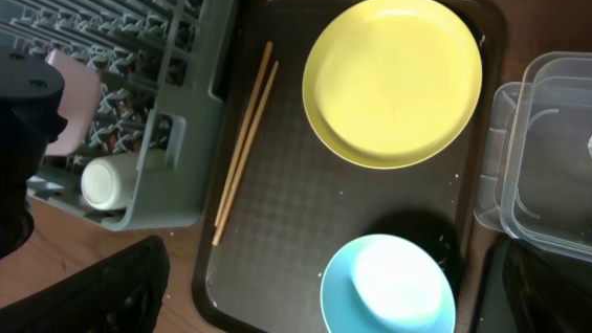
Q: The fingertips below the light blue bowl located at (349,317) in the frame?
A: No.
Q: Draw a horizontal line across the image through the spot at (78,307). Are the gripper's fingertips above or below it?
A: In the image, the gripper's fingertips are above the spot at (78,307).
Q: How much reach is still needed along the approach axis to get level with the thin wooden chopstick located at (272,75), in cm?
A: 34.4 centimetres more.
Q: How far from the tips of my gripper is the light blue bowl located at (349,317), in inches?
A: 11.1 inches in a straight line.
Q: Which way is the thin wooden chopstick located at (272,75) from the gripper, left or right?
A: Easy: left.
